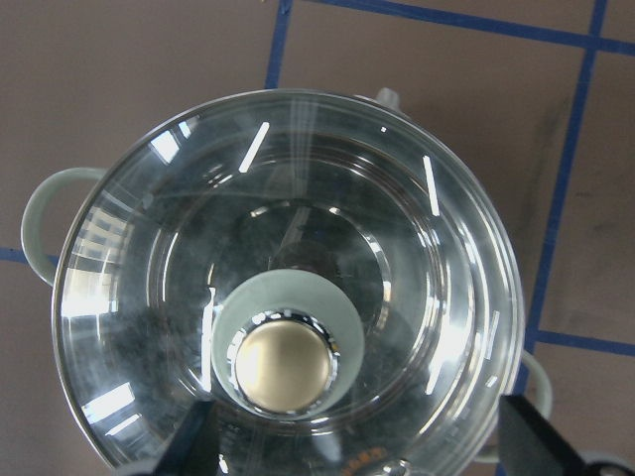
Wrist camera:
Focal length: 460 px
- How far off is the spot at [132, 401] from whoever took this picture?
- Approx. 241 mm.
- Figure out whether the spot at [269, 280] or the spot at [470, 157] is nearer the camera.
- The spot at [269, 280].
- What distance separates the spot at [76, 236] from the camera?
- Approx. 225 mm.
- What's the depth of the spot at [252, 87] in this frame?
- Approx. 353 mm.
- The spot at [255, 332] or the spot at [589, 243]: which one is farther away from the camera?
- The spot at [589, 243].
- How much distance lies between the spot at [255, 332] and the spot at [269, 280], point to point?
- Approx. 26 mm.
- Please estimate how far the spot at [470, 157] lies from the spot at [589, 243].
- Approx. 118 mm.
